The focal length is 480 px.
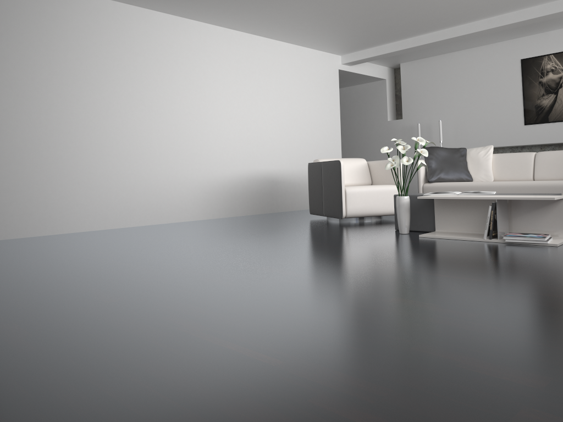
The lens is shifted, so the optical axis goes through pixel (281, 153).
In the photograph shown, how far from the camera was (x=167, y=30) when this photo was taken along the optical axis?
5796 millimetres

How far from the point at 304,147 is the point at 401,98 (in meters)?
2.74

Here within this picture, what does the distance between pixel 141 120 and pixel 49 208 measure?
136cm

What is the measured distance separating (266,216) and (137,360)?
4.85 meters

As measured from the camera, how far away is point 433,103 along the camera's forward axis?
8.33 meters

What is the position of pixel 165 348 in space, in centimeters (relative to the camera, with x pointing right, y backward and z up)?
(-35, -145, -58)

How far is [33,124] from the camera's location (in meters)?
4.69

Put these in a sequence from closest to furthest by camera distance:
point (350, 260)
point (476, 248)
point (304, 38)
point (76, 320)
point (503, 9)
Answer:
point (76, 320) < point (350, 260) < point (476, 248) < point (503, 9) < point (304, 38)

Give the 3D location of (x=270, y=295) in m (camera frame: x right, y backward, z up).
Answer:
(-0.05, -2.06, -0.60)

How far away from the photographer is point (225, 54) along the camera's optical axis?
6.39 m

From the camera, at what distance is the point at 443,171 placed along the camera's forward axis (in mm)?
5727

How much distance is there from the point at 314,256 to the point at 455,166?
334 cm

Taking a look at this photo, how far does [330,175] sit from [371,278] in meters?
2.90

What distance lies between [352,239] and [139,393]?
2.74 m

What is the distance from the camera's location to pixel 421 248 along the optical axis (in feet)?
10.5

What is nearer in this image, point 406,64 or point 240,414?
point 240,414

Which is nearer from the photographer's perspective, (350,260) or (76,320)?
(76,320)

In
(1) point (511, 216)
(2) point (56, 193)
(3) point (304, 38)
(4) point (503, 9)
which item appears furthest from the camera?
(3) point (304, 38)

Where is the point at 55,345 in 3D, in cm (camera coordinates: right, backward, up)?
(-70, -150, -60)

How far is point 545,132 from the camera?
705 centimetres

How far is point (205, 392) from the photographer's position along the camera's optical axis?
1.14 meters

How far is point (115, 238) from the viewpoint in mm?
4279

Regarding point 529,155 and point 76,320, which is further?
point 529,155
